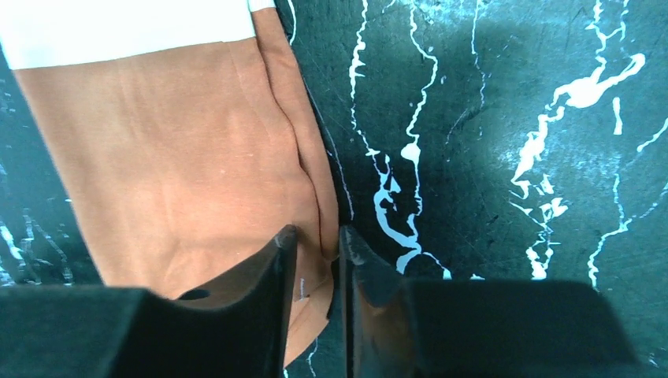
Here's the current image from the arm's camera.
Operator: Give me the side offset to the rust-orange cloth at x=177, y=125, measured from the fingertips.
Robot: 6.4 centimetres to the left
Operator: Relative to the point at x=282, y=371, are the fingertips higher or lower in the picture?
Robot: Higher
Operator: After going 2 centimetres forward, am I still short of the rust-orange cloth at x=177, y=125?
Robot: Yep
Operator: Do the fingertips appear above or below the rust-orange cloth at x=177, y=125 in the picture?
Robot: Below
